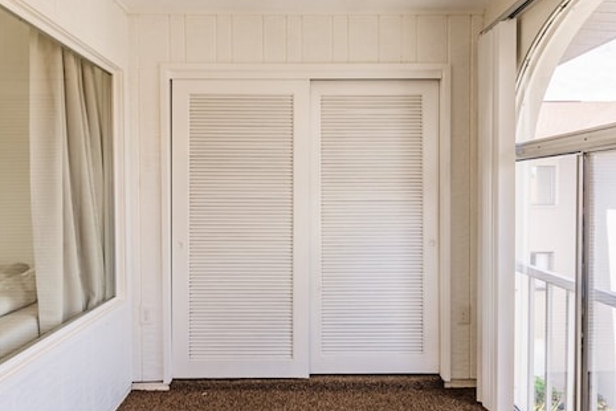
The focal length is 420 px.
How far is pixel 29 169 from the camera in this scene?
1.79 meters

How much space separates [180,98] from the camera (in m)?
2.80

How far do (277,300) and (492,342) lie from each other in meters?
1.33

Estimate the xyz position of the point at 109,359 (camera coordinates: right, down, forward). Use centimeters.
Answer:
(-115, 89, 244)

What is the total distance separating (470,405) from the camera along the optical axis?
2.63m

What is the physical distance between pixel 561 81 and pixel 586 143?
18.8 inches

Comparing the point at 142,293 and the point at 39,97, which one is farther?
the point at 142,293

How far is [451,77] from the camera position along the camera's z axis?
9.23 ft

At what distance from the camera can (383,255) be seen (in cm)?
288

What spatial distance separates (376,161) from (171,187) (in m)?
1.39

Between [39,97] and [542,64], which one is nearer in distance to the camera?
[39,97]

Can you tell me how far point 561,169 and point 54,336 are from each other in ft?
8.16

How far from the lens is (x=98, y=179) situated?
2405mm

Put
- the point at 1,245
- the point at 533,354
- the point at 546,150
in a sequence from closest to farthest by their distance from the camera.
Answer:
1. the point at 1,245
2. the point at 546,150
3. the point at 533,354

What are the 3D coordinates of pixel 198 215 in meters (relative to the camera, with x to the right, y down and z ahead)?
(-0.74, 0.07, 2.84)

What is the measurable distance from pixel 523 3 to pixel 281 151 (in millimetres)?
1590

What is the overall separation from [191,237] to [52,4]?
59.8 inches

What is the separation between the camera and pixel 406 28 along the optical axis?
9.19 ft

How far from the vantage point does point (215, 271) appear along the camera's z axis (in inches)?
112

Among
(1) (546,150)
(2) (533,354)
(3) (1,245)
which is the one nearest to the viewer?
(3) (1,245)

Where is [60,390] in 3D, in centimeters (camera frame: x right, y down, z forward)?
(-113, 84, 192)

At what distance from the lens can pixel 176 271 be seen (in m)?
2.84
